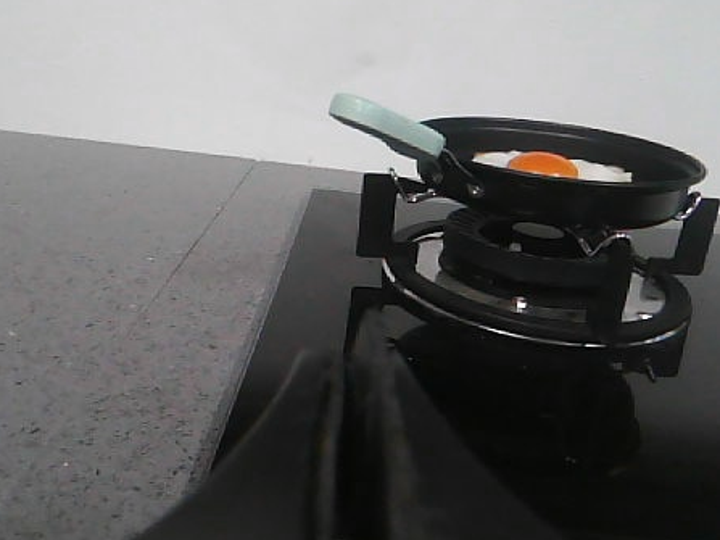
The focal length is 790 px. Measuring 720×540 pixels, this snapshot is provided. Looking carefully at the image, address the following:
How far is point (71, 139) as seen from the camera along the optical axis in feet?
2.415

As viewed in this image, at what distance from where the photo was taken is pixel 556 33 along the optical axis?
688 mm

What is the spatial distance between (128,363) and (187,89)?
424mm

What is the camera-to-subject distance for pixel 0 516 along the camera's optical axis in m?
0.250

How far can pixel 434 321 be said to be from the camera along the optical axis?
16.33 inches

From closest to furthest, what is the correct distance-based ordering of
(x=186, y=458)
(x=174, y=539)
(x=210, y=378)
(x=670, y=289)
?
(x=174, y=539)
(x=186, y=458)
(x=210, y=378)
(x=670, y=289)

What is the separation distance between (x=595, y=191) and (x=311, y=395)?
0.973 ft

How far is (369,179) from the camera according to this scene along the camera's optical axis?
0.434 metres

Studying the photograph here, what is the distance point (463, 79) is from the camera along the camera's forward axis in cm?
70.5

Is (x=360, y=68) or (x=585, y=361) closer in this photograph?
(x=585, y=361)

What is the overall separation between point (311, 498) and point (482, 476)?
0.065 feet

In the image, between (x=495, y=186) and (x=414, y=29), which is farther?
(x=414, y=29)

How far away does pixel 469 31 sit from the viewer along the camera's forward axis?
2.264 feet

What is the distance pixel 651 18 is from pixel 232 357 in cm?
51.4

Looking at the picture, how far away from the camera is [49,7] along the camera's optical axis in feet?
2.272

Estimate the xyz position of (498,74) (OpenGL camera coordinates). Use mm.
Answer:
(124, 175, -702)

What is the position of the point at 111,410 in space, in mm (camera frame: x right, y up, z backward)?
(-97, -55, -313)

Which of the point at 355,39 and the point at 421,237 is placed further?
the point at 355,39

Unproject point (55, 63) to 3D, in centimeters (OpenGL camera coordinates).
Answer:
(-27.6, 18.7, -71.1)

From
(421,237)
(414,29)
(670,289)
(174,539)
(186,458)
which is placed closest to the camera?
(174,539)

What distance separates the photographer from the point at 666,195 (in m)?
0.386

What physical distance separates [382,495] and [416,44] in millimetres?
652

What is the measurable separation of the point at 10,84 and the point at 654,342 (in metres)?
0.599
